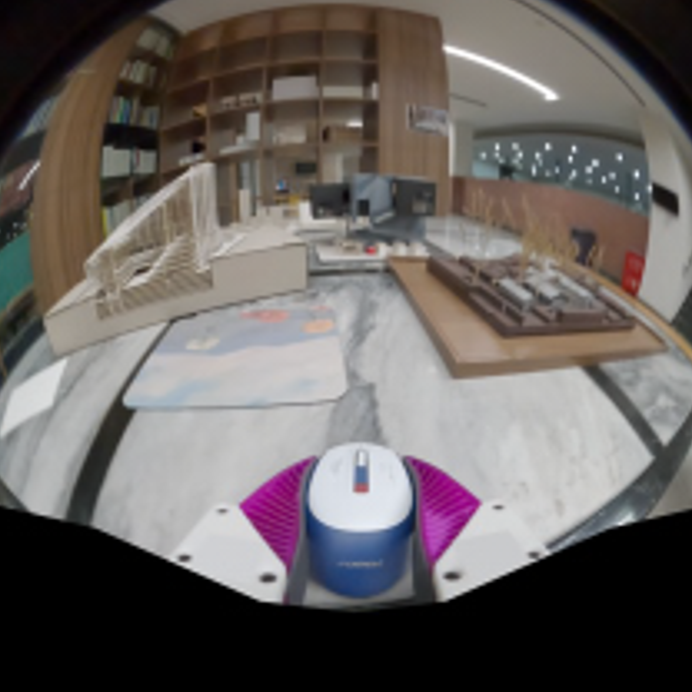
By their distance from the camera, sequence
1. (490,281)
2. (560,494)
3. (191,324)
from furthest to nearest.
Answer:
(490,281) > (191,324) > (560,494)

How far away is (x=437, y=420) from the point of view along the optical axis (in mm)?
241

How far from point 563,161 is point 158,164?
6.771m

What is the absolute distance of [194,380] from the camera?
0.289 m

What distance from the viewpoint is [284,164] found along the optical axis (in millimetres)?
5865

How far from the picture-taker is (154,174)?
6.366 feet

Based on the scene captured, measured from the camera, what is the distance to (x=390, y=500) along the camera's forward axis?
10.9 centimetres

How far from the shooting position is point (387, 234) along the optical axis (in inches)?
27.38

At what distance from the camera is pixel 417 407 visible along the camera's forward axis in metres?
0.256

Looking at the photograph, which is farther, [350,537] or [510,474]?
[510,474]

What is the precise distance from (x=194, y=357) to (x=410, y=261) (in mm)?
503

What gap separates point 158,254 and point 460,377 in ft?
1.888

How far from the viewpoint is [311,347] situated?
345 mm

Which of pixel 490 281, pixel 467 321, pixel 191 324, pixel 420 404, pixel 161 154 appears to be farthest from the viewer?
pixel 161 154

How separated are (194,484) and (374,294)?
402 mm

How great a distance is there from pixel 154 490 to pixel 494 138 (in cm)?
833.1

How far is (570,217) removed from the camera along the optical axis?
139.16 inches

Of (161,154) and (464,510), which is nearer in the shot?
(464,510)

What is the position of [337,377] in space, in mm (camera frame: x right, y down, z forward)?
(-9, 32, 295)

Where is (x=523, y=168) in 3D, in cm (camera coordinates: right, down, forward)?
(407.0, -413.7, 477.4)

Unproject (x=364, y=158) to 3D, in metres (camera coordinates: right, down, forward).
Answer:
(0.181, -1.985, 2.606)

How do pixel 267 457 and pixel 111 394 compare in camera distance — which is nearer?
pixel 267 457

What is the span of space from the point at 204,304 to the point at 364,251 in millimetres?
412
